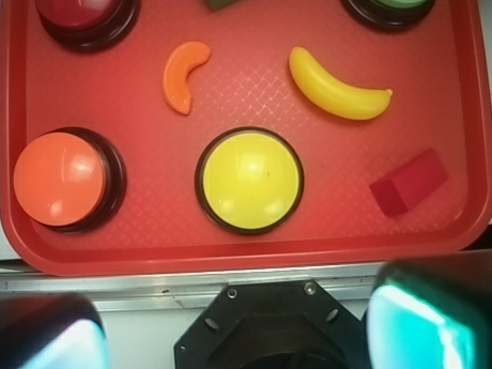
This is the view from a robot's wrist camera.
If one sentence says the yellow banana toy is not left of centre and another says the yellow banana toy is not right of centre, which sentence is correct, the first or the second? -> the first
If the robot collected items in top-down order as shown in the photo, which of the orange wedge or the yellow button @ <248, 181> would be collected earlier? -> the orange wedge
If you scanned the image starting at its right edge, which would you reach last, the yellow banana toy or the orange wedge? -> the orange wedge
